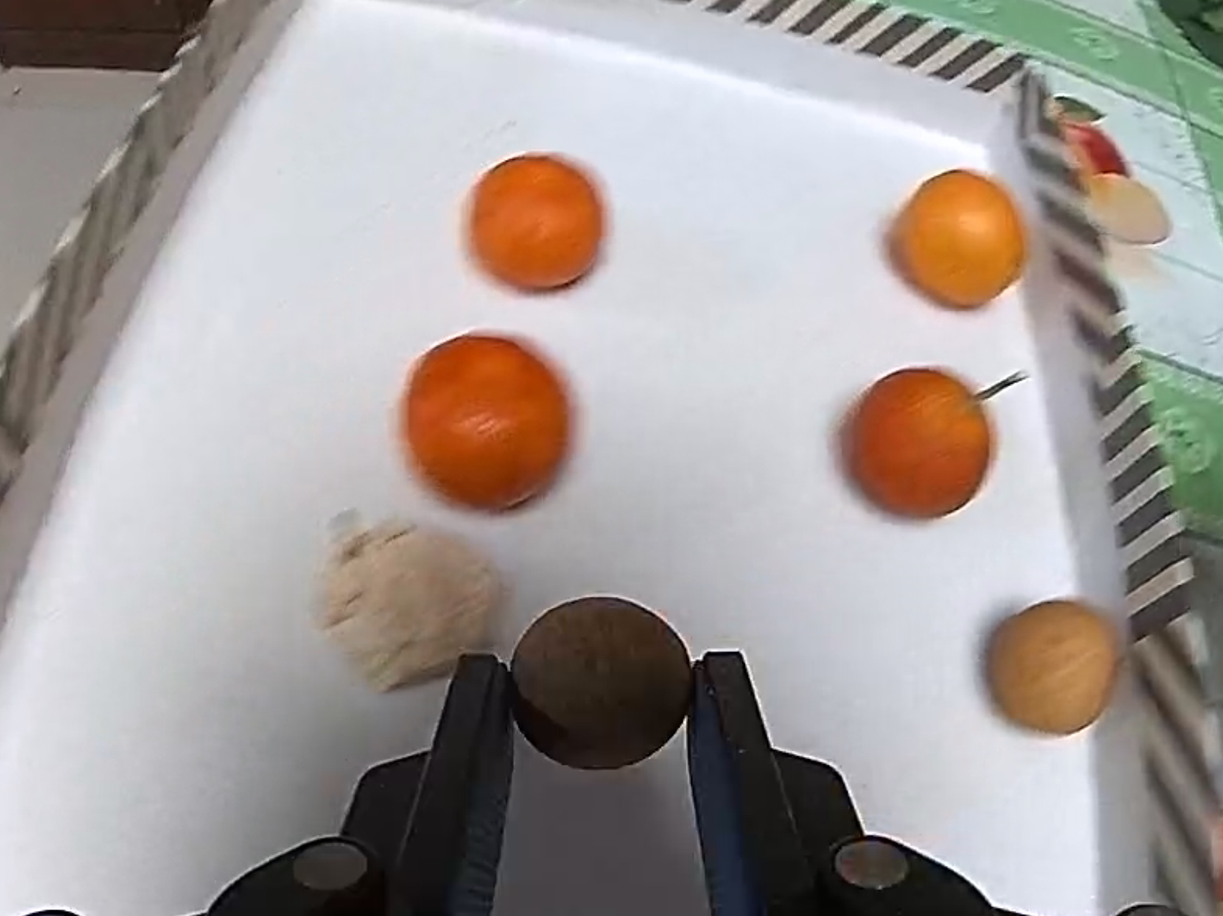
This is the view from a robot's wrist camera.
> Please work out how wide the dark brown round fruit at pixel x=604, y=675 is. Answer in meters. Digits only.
0.022
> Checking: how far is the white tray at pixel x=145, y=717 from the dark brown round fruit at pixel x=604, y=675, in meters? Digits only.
0.090
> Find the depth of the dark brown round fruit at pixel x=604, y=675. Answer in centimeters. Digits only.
11.3
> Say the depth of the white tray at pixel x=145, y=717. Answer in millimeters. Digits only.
149
